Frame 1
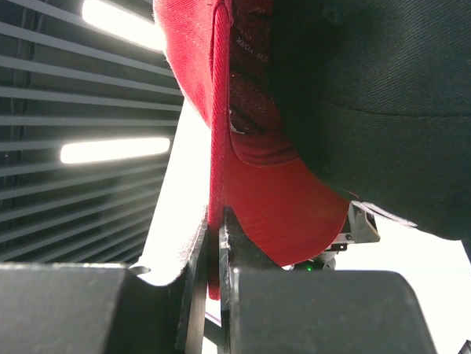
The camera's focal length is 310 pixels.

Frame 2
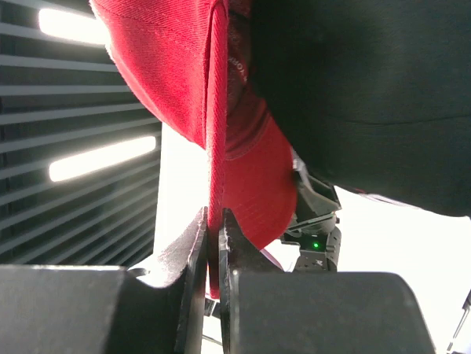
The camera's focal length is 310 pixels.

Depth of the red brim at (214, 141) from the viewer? The distance from the camera to the red brim at (214, 141) is 0.11 m.
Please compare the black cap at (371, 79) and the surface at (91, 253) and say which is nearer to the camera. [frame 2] Of the black cap at (371, 79) and the surface at (91, 253), the lower depth value goes to the black cap at (371, 79).
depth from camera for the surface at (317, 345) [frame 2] Measured from the camera, the surface at (317, 345) is 0.03 m away.
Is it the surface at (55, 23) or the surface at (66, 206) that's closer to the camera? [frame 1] The nearer to the camera, of the surface at (55, 23) and the surface at (66, 206), is the surface at (55, 23).
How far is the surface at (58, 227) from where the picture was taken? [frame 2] Along the camera's viewing axis, the surface at (58, 227) is 2.17 m out.
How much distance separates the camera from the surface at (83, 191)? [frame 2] Measured from the camera, the surface at (83, 191) is 2.26 m away.
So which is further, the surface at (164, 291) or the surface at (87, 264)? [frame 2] Of the surface at (164, 291) and the surface at (87, 264), the one with the larger depth is the surface at (87, 264).
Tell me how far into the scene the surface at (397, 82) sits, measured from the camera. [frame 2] Seen from the camera, the surface at (397, 82) lies at a depth of 0.11 m.
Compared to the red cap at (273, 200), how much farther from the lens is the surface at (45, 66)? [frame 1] The surface at (45, 66) is more remote from the camera than the red cap at (273, 200) by 1.46 m.
